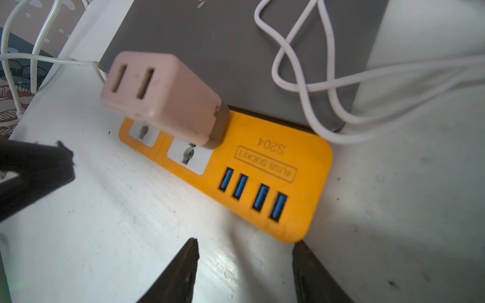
1. For the orange power strip located at column 265, row 174, what's the left/right correction for the gripper? Round it.
0.01 metres right
2. As viewed from the wrist camera, by how much is the orange power strip located at column 265, row 174 above or below the gripper's line? Round it.
0.04 metres up
